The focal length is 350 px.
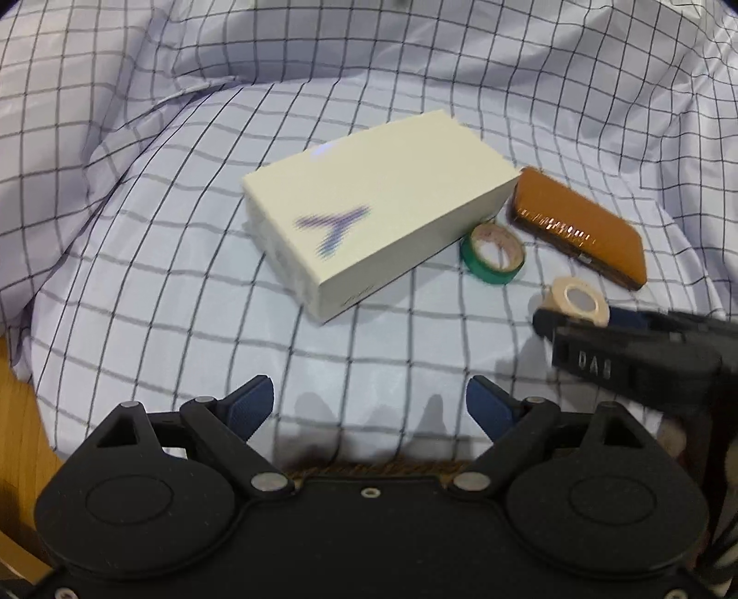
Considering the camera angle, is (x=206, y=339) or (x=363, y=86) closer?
(x=206, y=339)

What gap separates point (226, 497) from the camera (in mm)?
52

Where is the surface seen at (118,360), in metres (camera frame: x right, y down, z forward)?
(-0.170, 0.040, 0.181)

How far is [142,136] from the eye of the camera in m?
0.248

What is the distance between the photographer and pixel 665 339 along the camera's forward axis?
0.112 meters

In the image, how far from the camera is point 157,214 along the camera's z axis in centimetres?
22.9

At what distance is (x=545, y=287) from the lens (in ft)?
0.790

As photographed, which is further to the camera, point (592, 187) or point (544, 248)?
point (592, 187)

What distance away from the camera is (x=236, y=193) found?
0.821ft

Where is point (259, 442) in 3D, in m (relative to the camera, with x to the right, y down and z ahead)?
(-0.062, 0.078, 0.169)

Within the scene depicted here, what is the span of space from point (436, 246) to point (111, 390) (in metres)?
0.243

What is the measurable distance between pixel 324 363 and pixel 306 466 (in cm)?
6.0

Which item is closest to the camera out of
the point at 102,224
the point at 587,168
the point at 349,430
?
the point at 349,430

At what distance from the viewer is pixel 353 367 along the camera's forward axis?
0.630 feet

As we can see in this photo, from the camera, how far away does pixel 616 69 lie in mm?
267

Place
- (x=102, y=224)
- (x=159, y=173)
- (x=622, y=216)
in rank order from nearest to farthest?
(x=102, y=224) → (x=159, y=173) → (x=622, y=216)

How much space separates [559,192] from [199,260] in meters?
0.308

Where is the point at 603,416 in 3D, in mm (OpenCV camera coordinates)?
(65, 33, 77)

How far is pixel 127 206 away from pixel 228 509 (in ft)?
0.891

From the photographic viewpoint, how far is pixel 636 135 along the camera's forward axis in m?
0.312

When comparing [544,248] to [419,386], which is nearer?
[419,386]

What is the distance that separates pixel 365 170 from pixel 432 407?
0.146m

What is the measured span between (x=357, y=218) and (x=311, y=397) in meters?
0.101
